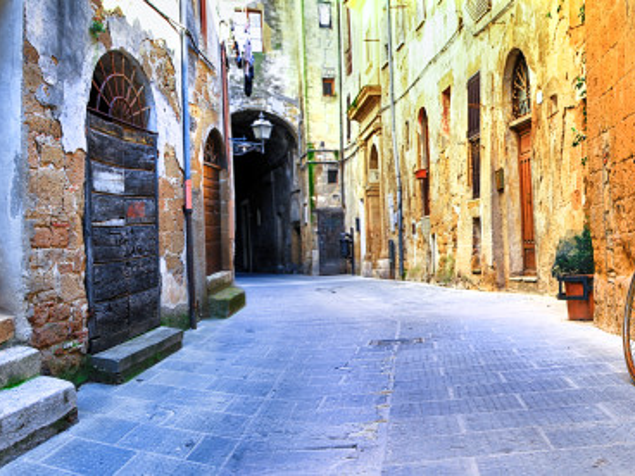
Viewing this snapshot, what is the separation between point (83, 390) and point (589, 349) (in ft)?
11.3

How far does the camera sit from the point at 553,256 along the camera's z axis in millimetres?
8161

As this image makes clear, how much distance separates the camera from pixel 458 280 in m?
11.7

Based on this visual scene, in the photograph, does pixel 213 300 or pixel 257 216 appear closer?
pixel 213 300

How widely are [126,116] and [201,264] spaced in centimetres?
222

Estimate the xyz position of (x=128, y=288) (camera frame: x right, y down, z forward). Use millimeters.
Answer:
(-1544, 419, 5494)

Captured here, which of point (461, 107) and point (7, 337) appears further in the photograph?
point (461, 107)

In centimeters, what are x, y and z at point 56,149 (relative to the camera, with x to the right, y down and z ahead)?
(-169, -58, 439)

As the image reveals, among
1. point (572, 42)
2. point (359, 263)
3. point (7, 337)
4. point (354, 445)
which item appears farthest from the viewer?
point (359, 263)

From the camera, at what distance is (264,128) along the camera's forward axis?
48.0ft

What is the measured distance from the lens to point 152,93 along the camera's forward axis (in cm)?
616

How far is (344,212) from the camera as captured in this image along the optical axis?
75.3ft

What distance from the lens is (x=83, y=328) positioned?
4.72 metres

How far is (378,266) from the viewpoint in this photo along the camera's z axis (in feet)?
60.0

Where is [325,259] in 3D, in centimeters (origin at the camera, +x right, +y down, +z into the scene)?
(29, 76, 2281)

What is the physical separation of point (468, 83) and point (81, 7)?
7.72 meters

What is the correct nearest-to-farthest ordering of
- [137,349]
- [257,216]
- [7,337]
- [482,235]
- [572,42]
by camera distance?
[7,337]
[137,349]
[572,42]
[482,235]
[257,216]

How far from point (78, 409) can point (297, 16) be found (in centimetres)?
2148

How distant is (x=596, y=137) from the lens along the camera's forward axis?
5195 mm

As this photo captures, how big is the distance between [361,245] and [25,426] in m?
17.6

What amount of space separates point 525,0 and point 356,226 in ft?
41.1

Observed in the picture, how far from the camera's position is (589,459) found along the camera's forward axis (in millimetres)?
2366

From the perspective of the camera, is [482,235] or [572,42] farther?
[482,235]
